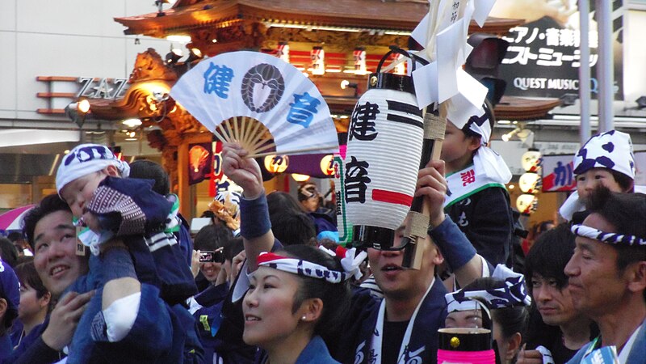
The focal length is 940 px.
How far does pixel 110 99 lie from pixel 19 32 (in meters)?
2.67

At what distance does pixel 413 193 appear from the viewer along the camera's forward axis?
2889 millimetres

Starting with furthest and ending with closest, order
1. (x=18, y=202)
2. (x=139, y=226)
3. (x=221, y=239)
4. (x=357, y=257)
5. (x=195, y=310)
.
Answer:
(x=18, y=202) > (x=221, y=239) > (x=195, y=310) > (x=357, y=257) > (x=139, y=226)

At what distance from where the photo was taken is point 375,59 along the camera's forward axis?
14.7 m

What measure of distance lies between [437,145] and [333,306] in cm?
70

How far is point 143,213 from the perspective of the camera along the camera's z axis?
8.95ft

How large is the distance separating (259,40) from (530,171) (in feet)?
23.5

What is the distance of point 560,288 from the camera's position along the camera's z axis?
129 inches

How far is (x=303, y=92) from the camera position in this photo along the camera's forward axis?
3490 mm

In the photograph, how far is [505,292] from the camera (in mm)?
2902

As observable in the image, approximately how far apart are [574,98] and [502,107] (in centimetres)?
498

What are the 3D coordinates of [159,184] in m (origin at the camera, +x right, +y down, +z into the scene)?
(-0.69, 0.01, 3.98)

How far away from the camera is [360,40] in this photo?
1439 cm

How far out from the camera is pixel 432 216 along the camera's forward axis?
3012mm

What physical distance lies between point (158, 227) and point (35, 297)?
6.70 ft

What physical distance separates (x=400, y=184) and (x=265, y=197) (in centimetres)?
85

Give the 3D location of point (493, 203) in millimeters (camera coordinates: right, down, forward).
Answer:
(678, 85, 3744)

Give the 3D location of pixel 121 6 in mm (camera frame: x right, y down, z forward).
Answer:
(-3968, -3443, 18562)

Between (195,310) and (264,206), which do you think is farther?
(195,310)

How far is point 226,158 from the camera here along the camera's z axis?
338 centimetres

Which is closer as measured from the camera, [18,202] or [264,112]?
[264,112]

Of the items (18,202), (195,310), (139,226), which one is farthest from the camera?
(18,202)
